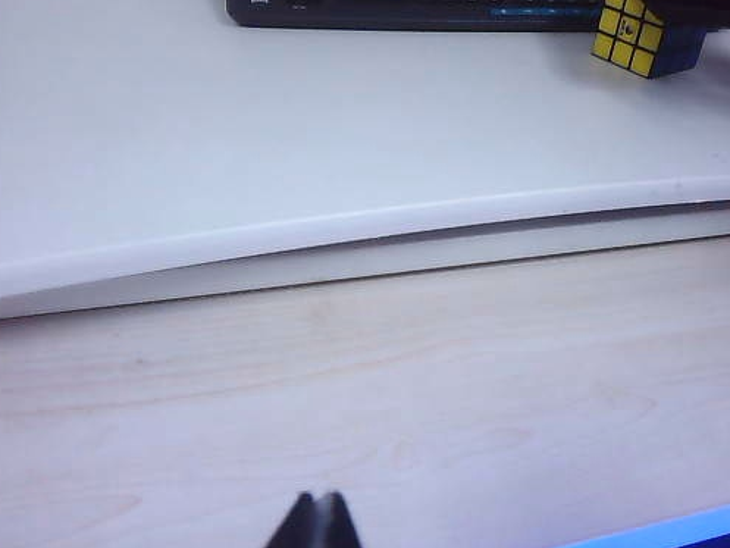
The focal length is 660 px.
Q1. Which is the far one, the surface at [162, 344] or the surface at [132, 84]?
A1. the surface at [132, 84]

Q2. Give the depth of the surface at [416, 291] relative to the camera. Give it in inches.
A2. 14.5 in

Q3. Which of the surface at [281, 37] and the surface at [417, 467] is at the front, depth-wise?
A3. the surface at [417, 467]

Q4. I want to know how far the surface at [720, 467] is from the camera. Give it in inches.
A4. 11.4 in

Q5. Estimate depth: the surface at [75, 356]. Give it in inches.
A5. 12.5 in

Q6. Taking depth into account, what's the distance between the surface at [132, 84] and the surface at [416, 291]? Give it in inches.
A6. 8.7 in

